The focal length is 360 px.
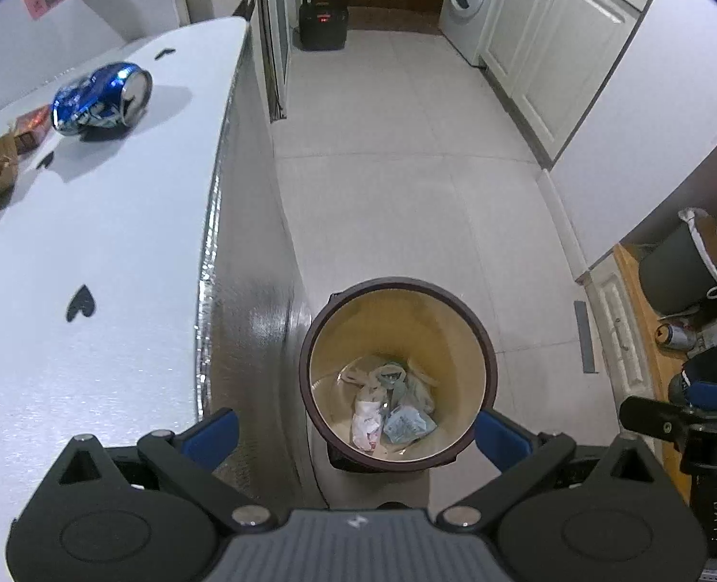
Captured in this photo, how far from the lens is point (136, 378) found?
0.16 m

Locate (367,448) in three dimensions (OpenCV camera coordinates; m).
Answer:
(0.017, 0.273, 0.578)

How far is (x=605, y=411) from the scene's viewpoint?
90.3 cm

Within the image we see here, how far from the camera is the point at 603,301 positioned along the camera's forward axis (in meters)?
0.98

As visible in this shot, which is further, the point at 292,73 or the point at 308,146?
the point at 292,73

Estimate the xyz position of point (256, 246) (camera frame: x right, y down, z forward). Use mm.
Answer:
(-99, -45, 337)

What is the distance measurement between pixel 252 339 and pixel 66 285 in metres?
0.16

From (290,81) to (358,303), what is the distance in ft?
4.85

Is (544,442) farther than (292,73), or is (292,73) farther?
(292,73)

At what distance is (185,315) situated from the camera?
18.1cm

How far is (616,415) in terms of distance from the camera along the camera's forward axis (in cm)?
89.6

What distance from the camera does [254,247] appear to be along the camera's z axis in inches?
12.71

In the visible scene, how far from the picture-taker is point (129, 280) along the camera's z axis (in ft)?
0.62

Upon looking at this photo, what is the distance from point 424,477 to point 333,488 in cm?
23.3

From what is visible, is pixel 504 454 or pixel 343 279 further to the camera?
pixel 343 279

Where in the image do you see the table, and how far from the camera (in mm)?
(118, 276), 190 mm

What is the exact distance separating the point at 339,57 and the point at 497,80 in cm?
82.1

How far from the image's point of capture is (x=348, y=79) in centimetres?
150.3
